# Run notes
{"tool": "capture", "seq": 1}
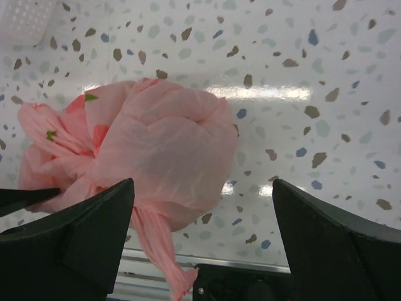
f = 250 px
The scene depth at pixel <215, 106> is 31.2 centimetres.
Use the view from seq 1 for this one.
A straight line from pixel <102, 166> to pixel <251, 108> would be 21.4 centimetres long.
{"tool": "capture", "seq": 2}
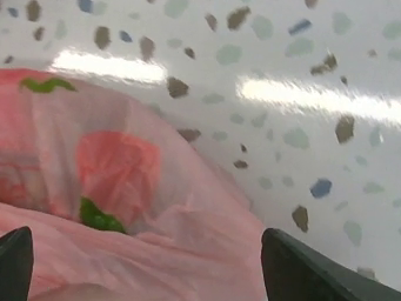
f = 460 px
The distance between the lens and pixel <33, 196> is 29.7 centimetres.
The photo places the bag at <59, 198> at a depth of 28.4 centimetres.
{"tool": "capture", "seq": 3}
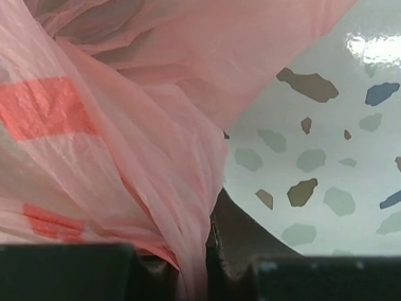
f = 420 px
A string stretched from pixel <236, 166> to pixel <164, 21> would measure 8.5 centimetres.
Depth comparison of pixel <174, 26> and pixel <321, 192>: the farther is pixel <321, 192>.
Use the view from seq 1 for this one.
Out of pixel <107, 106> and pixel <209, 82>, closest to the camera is pixel <107, 106>.
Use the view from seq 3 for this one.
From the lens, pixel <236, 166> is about 22.5 centimetres away.
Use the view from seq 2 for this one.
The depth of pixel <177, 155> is 28.6 centimetres.
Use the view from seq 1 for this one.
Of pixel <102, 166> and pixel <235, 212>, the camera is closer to pixel <102, 166>.
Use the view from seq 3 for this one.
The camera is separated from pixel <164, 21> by 18.3 centimetres.
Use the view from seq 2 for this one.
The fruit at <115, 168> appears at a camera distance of 28.4 centimetres.
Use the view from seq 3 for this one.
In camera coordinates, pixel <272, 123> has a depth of 20.9 centimetres.
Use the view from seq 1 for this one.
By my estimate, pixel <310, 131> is 34.4 centimetres from the camera.
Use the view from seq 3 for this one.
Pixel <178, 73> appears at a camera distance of 18.4 centimetres.
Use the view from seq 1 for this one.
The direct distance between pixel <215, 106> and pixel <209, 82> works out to 6.8 centimetres.
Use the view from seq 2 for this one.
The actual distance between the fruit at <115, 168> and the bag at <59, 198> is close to 4.1 centimetres.
